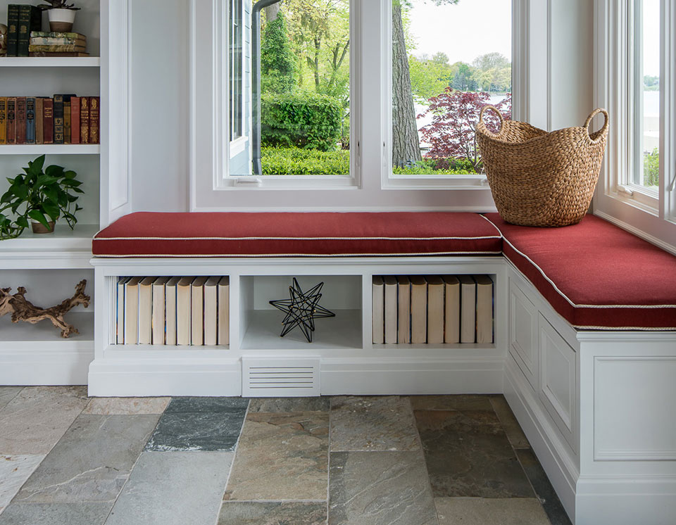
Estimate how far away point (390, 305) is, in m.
3.115
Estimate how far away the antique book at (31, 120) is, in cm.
325.8
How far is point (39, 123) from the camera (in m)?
3.268
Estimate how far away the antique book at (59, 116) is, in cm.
325.4
